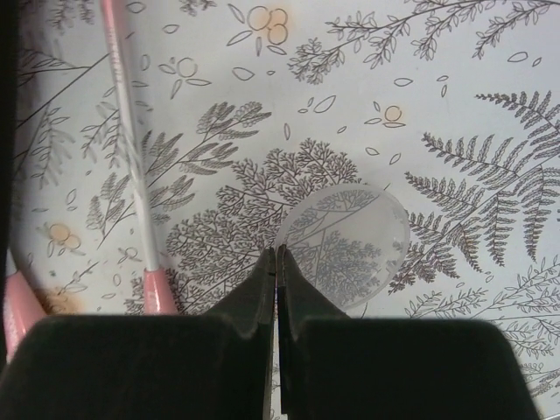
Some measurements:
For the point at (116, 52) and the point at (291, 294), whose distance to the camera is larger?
point at (116, 52)

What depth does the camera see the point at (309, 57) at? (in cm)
14.8

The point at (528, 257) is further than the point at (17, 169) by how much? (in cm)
3.0

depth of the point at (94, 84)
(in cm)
14.8

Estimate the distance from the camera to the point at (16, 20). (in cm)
12.5

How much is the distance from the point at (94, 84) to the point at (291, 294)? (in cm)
12.7

